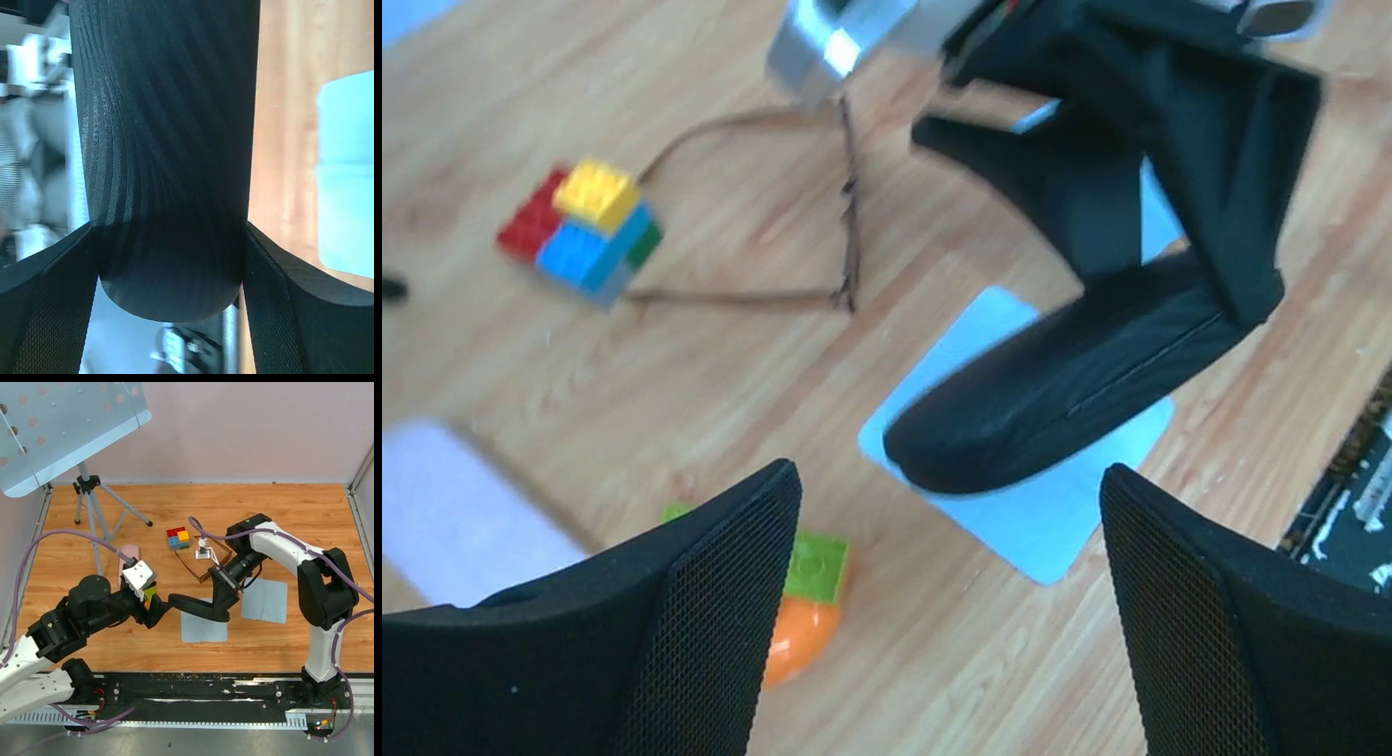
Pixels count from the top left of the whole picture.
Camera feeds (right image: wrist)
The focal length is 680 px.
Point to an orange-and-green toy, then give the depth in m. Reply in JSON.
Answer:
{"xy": [806, 590], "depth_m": 0.334}

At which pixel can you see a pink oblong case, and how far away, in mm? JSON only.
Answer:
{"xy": [442, 513], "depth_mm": 357}

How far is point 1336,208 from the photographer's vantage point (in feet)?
1.42

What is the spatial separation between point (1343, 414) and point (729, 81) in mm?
474

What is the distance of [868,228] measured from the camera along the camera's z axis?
45.3 cm

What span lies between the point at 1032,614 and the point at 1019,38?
0.27 m

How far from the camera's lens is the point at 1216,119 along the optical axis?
20.5cm

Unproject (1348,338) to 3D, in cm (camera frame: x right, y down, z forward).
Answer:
(28.6, -2.5, 39.5)

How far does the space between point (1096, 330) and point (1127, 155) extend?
11.4 centimetres

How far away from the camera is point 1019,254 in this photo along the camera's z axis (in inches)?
17.19

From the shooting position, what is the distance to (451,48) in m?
0.55

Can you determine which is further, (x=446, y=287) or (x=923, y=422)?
(x=446, y=287)

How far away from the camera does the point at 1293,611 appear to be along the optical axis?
0.214 feet

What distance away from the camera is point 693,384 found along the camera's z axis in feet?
1.37

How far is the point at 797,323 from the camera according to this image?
0.43 metres

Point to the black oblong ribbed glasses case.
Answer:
(1058, 378)

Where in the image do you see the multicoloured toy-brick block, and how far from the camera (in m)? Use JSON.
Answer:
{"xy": [585, 228], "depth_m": 0.417}

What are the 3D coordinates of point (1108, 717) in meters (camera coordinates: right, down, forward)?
(0.110, 0.169, 0.326)

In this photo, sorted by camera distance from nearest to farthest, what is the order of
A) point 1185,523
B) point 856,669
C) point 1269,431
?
point 1185,523
point 856,669
point 1269,431

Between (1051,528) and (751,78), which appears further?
(751,78)

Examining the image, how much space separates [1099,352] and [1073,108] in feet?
0.37
